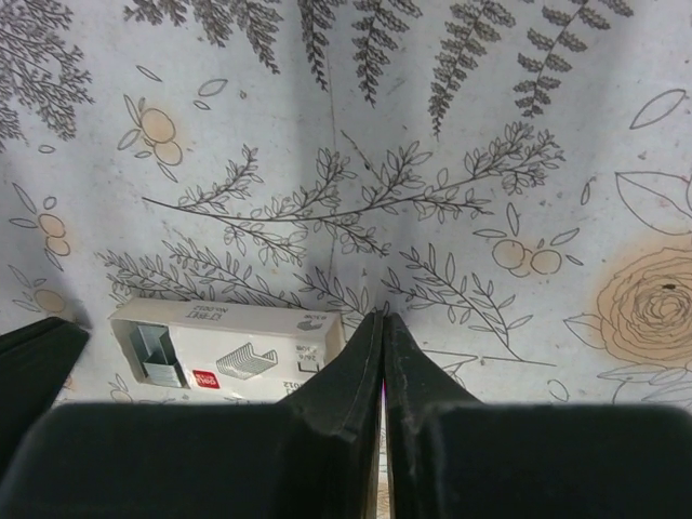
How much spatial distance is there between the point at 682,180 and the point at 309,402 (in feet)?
0.334

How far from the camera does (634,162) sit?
0.353 ft

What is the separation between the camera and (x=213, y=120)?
13.1 centimetres

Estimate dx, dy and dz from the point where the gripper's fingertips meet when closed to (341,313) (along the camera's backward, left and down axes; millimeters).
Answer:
(-5, 13, -2)

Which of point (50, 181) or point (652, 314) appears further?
point (50, 181)

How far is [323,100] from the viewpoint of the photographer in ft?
0.395

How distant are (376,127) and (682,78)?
0.070 meters

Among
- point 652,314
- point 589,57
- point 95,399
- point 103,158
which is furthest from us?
point 95,399

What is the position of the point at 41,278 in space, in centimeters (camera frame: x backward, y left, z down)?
(-18.2, 11.2, 0.7)

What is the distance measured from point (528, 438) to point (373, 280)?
11.4 centimetres

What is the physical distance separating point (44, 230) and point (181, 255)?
51mm

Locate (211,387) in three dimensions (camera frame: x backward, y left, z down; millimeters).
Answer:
(-165, 46, 44)

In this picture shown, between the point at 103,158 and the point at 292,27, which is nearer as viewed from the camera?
the point at 292,27

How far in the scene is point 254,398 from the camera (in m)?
0.161

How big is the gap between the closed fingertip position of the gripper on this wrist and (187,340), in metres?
0.064

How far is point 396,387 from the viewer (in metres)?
0.085

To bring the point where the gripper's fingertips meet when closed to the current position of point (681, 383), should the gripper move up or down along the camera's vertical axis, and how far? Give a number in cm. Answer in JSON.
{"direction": "down", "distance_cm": 1.8}

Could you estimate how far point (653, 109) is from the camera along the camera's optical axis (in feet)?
0.331

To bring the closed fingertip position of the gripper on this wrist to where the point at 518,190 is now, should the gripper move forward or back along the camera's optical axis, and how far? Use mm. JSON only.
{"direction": "back", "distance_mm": 30}

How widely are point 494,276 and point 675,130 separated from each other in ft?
0.188

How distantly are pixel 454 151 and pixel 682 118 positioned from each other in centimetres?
5.2

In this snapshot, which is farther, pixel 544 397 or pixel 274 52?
pixel 544 397

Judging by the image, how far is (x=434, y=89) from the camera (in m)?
0.112

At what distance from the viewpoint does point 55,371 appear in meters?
0.178

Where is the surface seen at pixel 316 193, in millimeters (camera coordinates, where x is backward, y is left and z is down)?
(-134, 8, -19)

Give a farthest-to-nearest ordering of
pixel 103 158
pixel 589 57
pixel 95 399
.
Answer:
pixel 95 399, pixel 103 158, pixel 589 57

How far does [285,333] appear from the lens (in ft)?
0.471
